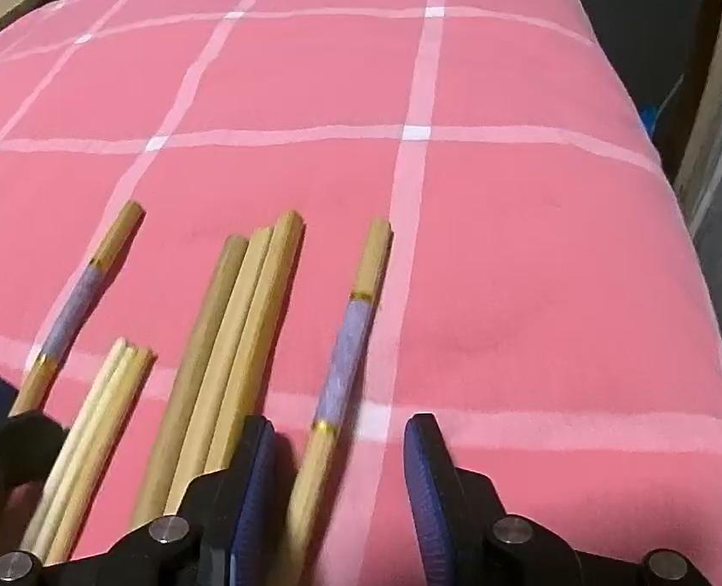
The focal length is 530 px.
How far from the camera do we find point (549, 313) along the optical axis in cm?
13.8

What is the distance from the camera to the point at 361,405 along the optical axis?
12.9cm

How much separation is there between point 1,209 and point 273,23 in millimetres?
164

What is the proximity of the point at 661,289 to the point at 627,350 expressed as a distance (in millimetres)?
26

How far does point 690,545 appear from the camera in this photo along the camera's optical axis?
95mm

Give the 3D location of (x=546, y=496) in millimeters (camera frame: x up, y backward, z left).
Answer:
(-46, -109, -43)

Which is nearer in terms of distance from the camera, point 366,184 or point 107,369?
point 107,369

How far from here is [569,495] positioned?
0.355 ft

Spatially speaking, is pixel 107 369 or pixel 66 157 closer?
pixel 107 369

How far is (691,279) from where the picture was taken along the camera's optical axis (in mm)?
142

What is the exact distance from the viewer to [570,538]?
102 millimetres

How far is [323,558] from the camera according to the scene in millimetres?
106

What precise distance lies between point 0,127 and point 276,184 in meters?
0.184

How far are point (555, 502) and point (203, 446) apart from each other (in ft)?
0.276

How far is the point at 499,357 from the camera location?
13.2 centimetres

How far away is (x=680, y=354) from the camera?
0.411ft

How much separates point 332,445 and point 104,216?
125 millimetres

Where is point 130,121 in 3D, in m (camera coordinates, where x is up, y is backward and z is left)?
(0.078, -0.213, 0.103)

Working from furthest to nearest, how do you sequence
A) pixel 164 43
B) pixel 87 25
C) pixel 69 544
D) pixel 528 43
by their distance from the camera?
1. pixel 87 25
2. pixel 164 43
3. pixel 528 43
4. pixel 69 544

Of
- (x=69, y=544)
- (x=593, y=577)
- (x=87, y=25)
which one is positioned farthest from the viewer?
(x=87, y=25)

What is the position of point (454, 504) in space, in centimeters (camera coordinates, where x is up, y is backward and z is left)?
(-3.8, -8.7, -1.7)

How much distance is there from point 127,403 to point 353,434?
0.206ft
